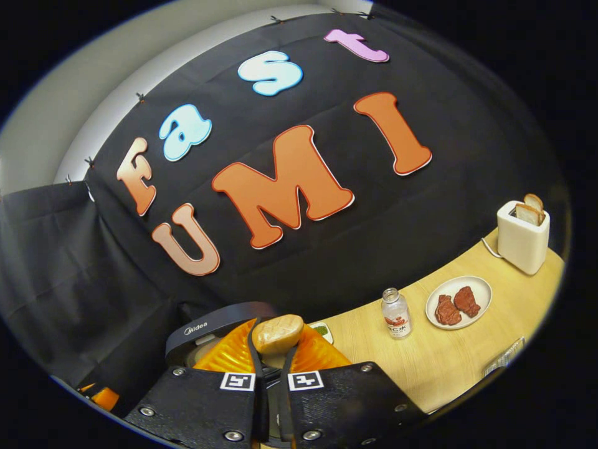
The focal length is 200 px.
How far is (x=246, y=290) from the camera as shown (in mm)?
735

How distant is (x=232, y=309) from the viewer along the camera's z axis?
20.7 centimetres

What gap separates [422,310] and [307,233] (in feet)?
1.52

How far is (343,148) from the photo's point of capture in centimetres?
54.4

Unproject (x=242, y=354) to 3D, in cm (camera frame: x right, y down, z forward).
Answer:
(-2.7, 7.9, 8.3)

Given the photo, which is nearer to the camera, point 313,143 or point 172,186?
point 313,143

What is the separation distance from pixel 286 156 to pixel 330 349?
0.57 metres

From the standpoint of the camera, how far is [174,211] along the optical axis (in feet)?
2.18

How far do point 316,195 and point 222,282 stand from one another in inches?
21.09

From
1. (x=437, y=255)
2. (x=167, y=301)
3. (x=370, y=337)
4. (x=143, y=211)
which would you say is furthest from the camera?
(x=167, y=301)

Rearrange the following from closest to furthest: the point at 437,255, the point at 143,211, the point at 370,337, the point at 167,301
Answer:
the point at 370,337, the point at 437,255, the point at 143,211, the point at 167,301

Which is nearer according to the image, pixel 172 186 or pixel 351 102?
pixel 351 102

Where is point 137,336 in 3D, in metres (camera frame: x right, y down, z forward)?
(-0.668, 0.556, 0.512)

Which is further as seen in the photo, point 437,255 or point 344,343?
point 437,255

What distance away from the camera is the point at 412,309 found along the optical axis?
0.49 metres

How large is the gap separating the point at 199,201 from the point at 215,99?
43.1 cm

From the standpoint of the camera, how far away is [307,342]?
102 mm

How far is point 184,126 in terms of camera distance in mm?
565

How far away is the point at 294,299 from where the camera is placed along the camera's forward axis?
0.72 metres

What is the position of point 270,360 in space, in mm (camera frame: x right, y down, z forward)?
(-14, 93, 93)

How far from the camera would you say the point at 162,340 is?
0.61 metres

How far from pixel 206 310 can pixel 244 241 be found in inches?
21.87

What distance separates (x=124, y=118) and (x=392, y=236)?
1.32m
